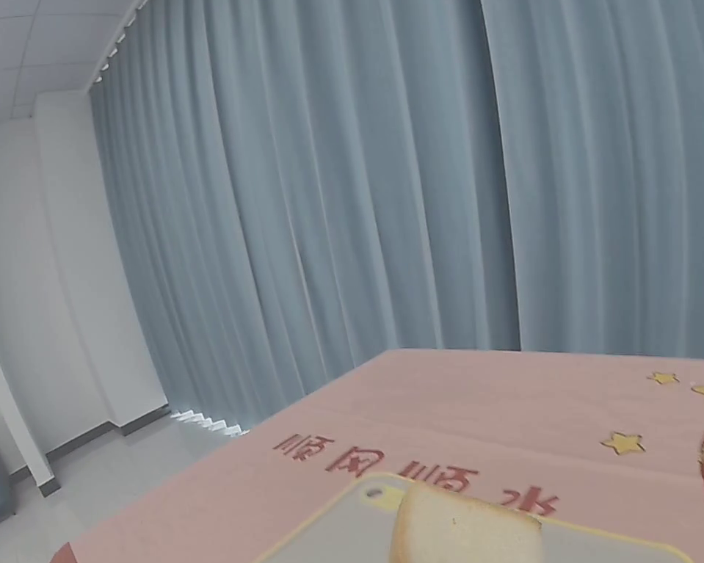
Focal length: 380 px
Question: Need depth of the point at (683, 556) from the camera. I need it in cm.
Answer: 12.0 centimeters or so.

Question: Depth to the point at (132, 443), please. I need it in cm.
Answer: Close to 267.5 centimeters.

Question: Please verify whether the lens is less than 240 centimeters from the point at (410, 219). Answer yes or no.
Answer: Yes.

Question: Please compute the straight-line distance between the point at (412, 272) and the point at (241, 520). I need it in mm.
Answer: 1024 millimeters or so.

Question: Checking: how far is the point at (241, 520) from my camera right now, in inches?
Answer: Estimated at 10.8 inches.

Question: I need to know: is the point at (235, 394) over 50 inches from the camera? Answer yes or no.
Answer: Yes.

